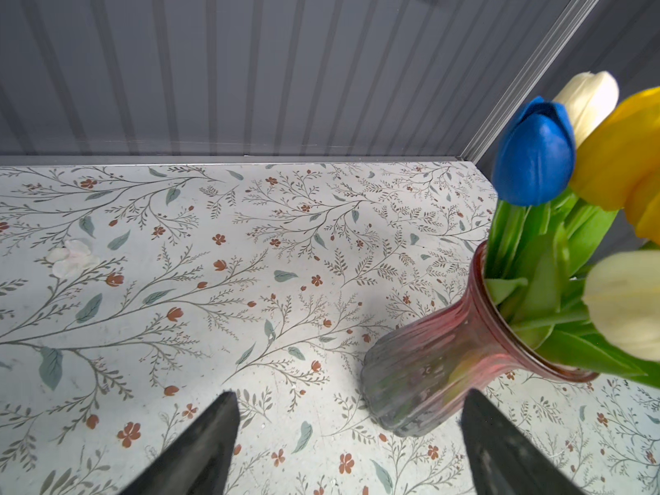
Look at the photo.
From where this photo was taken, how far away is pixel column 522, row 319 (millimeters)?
That's 153 mm.
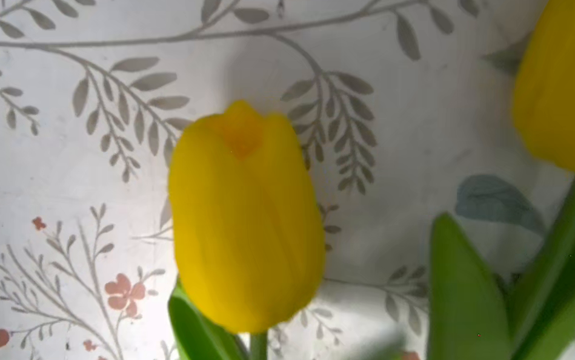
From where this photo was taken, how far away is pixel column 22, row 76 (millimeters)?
That's 101 mm.
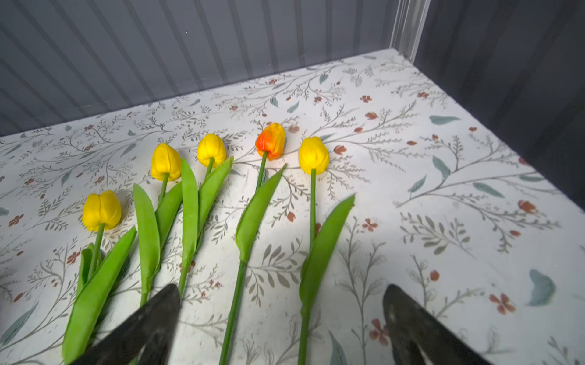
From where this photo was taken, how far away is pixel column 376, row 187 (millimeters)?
That's 204 mm.
